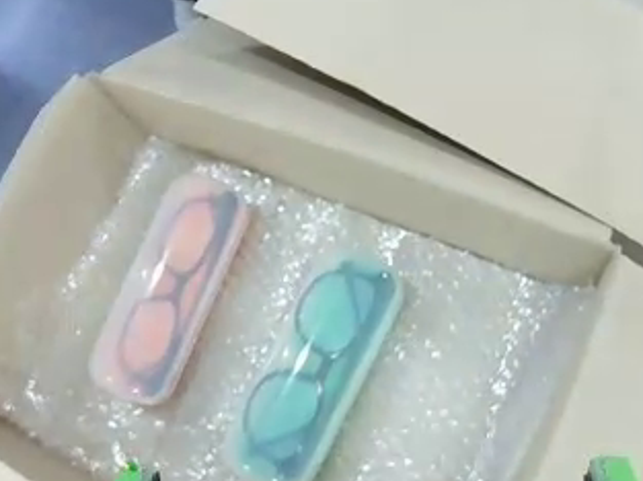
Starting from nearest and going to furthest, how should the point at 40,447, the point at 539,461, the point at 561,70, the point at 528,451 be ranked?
the point at 539,461, the point at 528,451, the point at 561,70, the point at 40,447

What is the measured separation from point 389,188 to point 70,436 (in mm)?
287

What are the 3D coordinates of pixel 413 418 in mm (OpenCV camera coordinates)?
(58, 112, 459)

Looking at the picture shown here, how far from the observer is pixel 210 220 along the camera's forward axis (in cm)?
53.3

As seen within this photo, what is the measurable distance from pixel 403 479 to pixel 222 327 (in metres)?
0.160

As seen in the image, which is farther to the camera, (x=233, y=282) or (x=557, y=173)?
(x=233, y=282)

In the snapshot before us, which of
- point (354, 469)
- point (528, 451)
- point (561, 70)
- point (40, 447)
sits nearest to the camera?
point (528, 451)

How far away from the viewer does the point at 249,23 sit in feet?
1.651

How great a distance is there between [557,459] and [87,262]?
1.217 feet

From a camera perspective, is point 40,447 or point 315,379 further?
point 40,447

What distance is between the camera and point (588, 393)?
0.340 metres

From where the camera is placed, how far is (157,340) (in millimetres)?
514

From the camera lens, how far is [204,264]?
1.716 ft

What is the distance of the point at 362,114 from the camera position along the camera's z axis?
1.513 ft

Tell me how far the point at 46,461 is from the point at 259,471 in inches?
5.81

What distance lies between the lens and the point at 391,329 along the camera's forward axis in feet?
1.571

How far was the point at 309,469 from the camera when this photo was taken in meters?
0.432

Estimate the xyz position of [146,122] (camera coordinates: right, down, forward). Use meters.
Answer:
(-0.126, -0.086, 0.524)

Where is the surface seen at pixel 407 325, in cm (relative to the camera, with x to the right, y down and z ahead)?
(5.6, 5.5, 47.8)

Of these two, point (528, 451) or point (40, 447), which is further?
point (40, 447)

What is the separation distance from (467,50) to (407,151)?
73 millimetres

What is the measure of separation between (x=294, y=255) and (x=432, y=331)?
10.8cm

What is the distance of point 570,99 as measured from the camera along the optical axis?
415 mm
